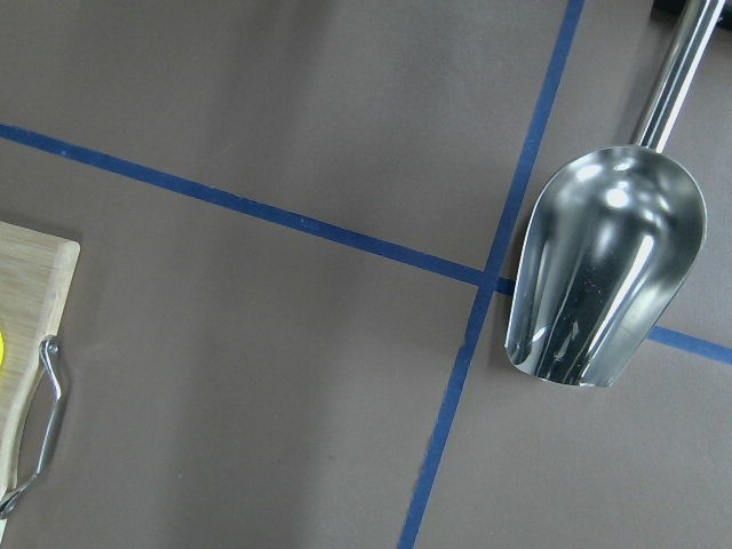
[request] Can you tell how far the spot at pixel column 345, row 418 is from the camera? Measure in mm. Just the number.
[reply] 343
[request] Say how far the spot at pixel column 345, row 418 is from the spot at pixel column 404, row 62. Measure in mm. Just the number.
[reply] 234
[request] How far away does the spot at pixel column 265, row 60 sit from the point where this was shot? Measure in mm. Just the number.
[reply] 344
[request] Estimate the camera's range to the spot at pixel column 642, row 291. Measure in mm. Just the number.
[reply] 308
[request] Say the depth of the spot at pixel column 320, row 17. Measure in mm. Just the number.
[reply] 344
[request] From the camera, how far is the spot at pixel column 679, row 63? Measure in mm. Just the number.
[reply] 309
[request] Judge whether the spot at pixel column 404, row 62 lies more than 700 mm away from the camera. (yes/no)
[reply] No
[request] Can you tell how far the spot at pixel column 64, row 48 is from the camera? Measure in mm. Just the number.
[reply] 345
